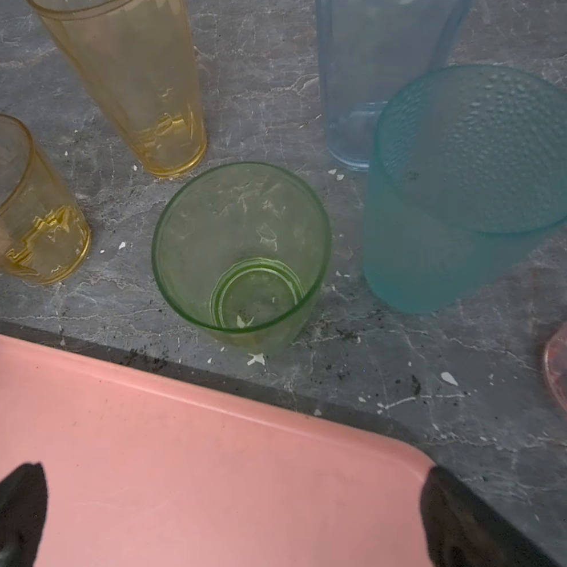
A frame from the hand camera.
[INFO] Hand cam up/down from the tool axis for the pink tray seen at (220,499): down
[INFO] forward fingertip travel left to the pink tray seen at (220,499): 0.07 m
